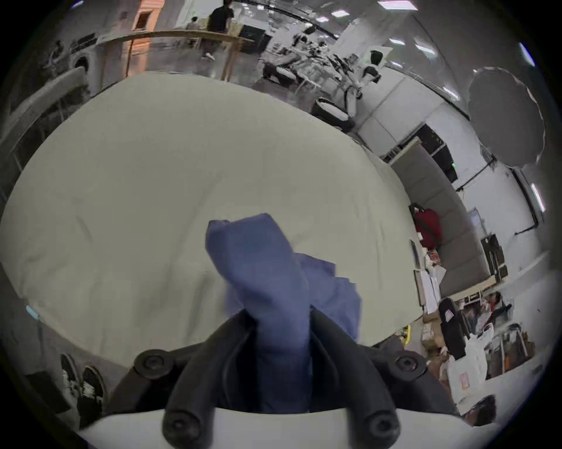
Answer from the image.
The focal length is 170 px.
Pixel <334, 145> — depth? About 74.7 cm.
Looking at this photo, what's the depth of pixel <166, 187>? Roughly 26.8 cm.
Give the depth of pixel <360, 181> relative to the camera. I'd estimate 66.4 cm.
Please tell me the depth of pixel <352, 180> as seen from the camera. That's 62.7 cm.
Tell me the distance from the viewpoint to pixel <390, 222>. The depth is 62.5 cm.
